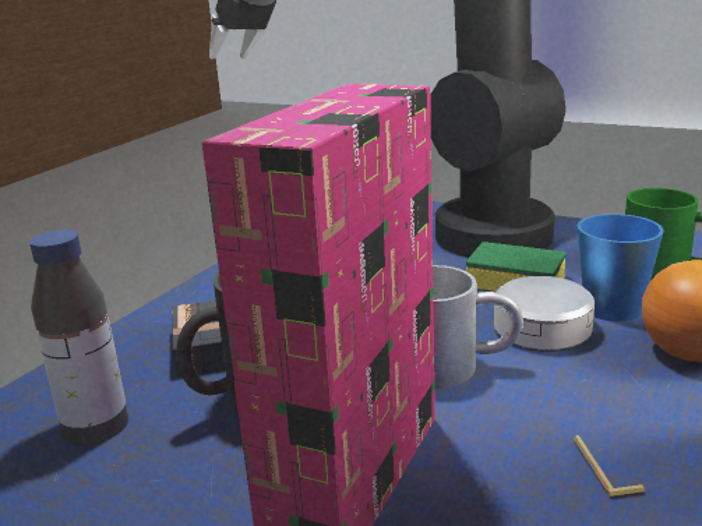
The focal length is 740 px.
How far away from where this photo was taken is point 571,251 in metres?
0.804

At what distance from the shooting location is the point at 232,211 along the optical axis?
0.342 metres

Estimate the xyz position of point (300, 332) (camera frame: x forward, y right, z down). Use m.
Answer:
(0.353, -0.024, 0.033)

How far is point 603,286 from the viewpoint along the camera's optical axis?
63.9cm

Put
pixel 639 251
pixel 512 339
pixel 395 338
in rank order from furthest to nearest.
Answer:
pixel 639 251 > pixel 512 339 > pixel 395 338

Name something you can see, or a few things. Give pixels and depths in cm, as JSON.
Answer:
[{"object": "box", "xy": [327, 309], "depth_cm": 34.6}, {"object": "hex key", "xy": [603, 477], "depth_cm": 45.8}, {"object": "bottle", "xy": [76, 342], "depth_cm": 50.2}, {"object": "cup", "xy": [617, 263], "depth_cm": 62.2}]

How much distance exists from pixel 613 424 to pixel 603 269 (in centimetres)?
16.3

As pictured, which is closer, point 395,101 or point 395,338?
point 395,101

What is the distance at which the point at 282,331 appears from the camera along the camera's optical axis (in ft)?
1.171

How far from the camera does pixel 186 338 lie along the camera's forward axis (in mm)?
515

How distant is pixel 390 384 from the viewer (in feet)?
1.433

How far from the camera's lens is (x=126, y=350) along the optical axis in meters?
0.656

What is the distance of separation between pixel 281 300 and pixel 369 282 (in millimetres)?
58

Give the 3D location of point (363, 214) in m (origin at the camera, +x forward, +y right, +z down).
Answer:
(0.371, 0.006, -0.025)

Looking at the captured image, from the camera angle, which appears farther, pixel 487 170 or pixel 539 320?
pixel 487 170

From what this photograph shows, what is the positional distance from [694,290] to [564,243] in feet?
0.933

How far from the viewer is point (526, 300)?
0.623m

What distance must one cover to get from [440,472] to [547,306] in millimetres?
197
